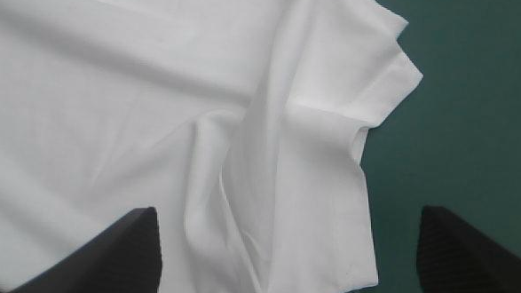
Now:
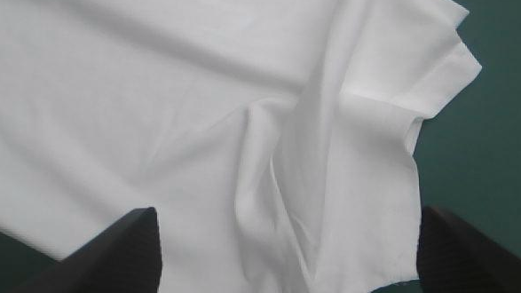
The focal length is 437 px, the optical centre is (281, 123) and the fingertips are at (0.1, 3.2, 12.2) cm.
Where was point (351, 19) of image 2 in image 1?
[295, 32]
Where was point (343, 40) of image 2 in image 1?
[288, 52]
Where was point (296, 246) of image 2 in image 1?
[248, 261]
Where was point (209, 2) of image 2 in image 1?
[153, 14]
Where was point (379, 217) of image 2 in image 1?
[330, 227]
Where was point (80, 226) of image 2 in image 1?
[23, 257]
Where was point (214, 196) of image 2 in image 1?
[162, 214]
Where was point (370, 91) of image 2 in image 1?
[316, 101]
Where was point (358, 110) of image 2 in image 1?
[305, 121]
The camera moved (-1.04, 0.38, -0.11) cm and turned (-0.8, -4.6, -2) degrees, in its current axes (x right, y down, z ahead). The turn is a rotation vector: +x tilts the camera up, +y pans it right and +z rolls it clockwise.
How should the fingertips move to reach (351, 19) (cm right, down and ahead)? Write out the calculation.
Match in image 1: (295, 32)
Lens distortion: small
Without the rotation = (295, 32) rotated by (0.8, 4.6, 2) degrees = (334, 26)
Disparity in x = 334 - 351 = -17 px
Pixels from centre = 334 - 281 = 53 px
Depth = (focal length · move right - pixels from centre · move ahead) / disparity = (437 · (-1.04) - 53 · (-0.11)) / (-17) = (-454.48 - (-5.83)) / (-17) = -448.65 / (-17) = 26.4 cm
Right of the camera = (x - centre x) · depth / focal length = (351 - 281) · 26.4 / 437 = 4.2 cm
Down from the camera = (y - centre y) · depth / focal length = (19 - 123) · 26.4 / 437 = -6.3 cm
Offset = (right, down, depth) - fingertips = (4.2, -6.3, 26.4) - (0.1, 3.2, 12.2) = (4.1, -9.5, 14.2) cm
Between the fingers? no
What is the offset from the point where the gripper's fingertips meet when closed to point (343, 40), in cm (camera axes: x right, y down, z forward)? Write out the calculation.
Match in image 1: (288, 52)
Lens distortion: small
Without the rotation = (288, 52) rotated by (0.8, 4.6, 2) degrees = (326, 46)
Disparity in x = 326 - 343 = -17 px
Pixels from centre = 326 - 281 = 45 px
Depth = (focal length · move right - pixels from centre · move ahead) / disparity = (437 · (-1.04) - 45 · (-0.11)) / (-17) = (-454.48 - (-4.95)) / (-17) = -449.53 / (-17) = 26.4 cm
Right of the camera = (x - centre x) · depth / focal length = (343 - 281) · 26.4 / 437 = 3.7 cm
Down from the camera = (y - centre y) · depth / focal length = (40 - 123) · 26.4 / 437 = -5.0 cm
Offset = (right, down, depth) - fingertips = (3.7, -5.0, 26.4) - (0.1, 3.2, 12.2) = (3.6, -8.2, 14.2) cm
Between the fingers? no
